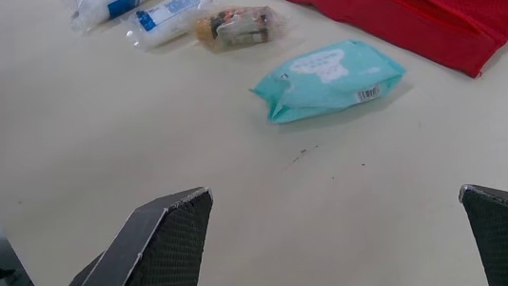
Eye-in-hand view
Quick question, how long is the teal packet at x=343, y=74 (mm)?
roughly 90 millimetres
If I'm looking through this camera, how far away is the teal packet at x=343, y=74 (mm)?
roughly 246 millimetres
